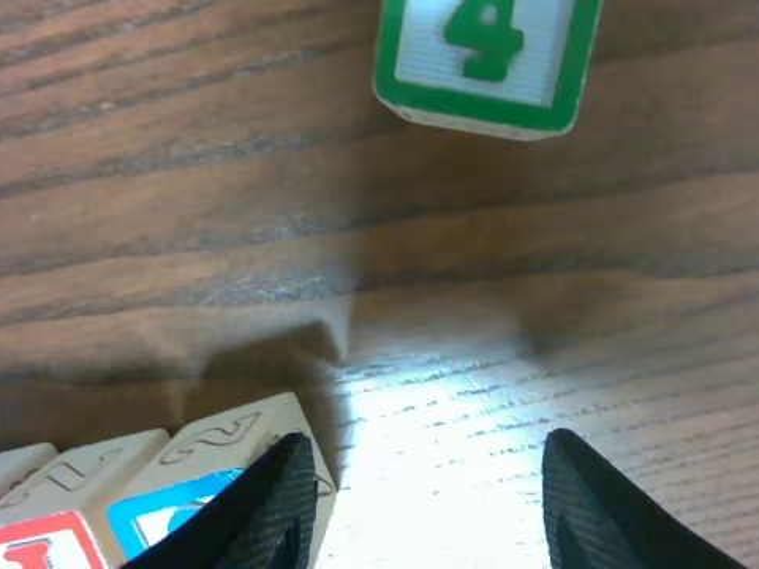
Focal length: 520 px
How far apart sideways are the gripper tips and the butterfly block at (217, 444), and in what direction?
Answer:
4.2cm to the left.
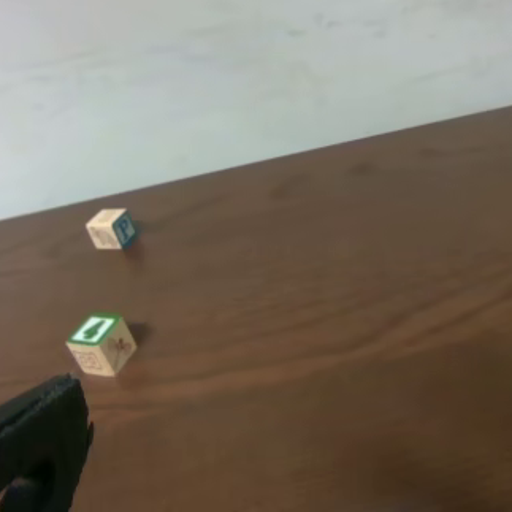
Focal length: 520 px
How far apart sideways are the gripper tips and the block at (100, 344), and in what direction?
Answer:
15.6cm to the left.
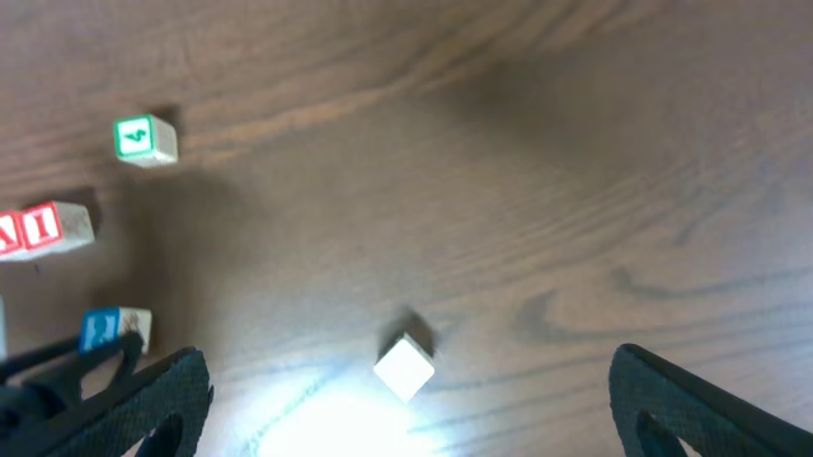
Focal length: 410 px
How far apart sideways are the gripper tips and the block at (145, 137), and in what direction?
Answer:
19.1cm to the left.
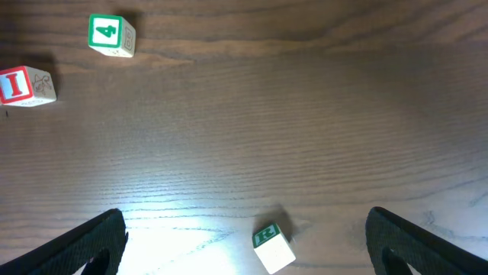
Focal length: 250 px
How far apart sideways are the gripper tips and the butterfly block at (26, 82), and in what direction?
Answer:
19.5cm to the left.
